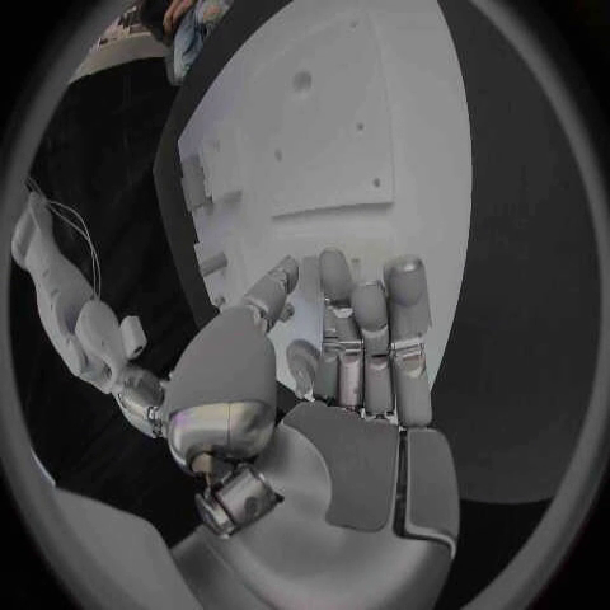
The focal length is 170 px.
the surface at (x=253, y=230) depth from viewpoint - 18.0 cm.
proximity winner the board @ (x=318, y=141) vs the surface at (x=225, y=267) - The board @ (x=318, y=141).
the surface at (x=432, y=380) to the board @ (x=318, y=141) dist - 19.6 cm.
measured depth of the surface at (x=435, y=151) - 7.4 cm.
